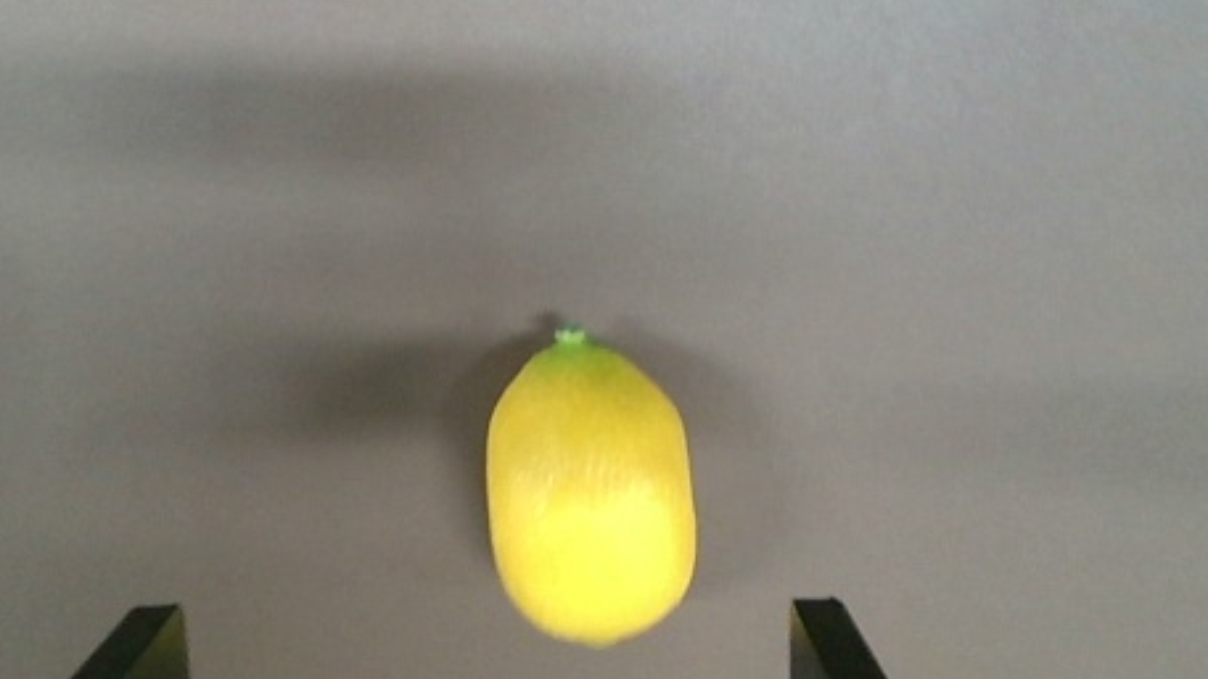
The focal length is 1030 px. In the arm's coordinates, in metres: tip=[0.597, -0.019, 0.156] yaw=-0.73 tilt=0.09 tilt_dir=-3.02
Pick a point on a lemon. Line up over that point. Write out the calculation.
Lemon: pixel (590, 490)
Spot straight below the gripper: (542, 376)
Gap right in the picture ≈ 0.014 m
Gap up in the picture ≈ -0.023 m
Picture right, in the arm's axes = (cos(yaw), sin(yaw)) = (cos(-0.73), sin(-0.73)) = (0.745, -0.667)
Picture up, in the arm's axes = (-sin(yaw), cos(yaw)) = (0.667, 0.745)
Move = gap right × picture right + gap up × picture up = 0.014 × (0.745, -0.667) + (-0.023) × (0.667, 0.745) = (-0.005, -0.026) m
New position = tip + move = (0.597, -0.019) + (-0.005, -0.026) = (0.592, -0.045) m
Distance to move = √((-0.005)² + (-0.026)²) = 0.026 m
Lined up before the move (within 0.02 m)? 0.026 ≥ 0.02, so no
